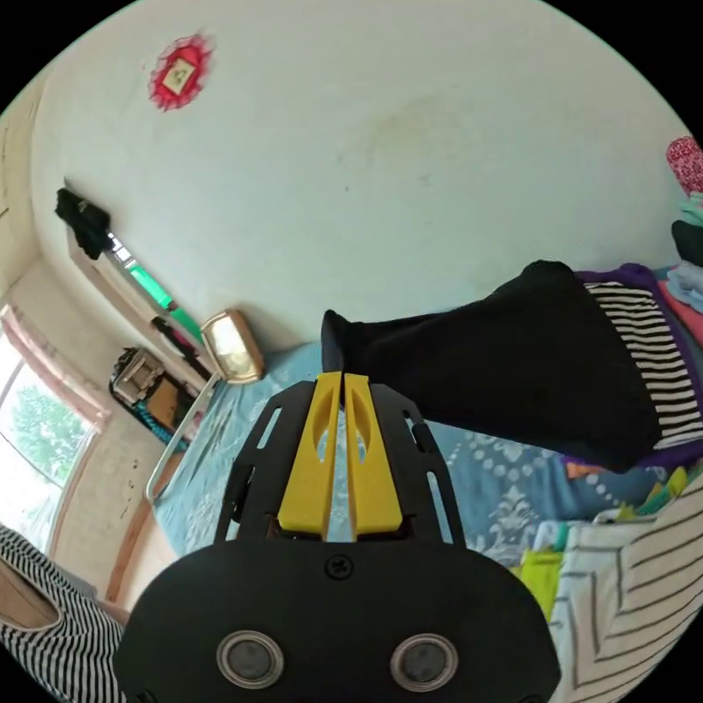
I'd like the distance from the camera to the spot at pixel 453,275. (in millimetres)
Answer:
It's roughly 643 millimetres from the lens.
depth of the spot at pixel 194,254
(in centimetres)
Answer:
Around 87.1 centimetres.
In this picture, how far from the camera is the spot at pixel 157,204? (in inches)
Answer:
It's 27.4 inches away.
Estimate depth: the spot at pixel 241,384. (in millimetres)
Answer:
It's about 1213 millimetres away.
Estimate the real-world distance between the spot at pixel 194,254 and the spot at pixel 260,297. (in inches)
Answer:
approx 14.4 inches
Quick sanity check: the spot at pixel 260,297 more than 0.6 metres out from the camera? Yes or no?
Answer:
yes
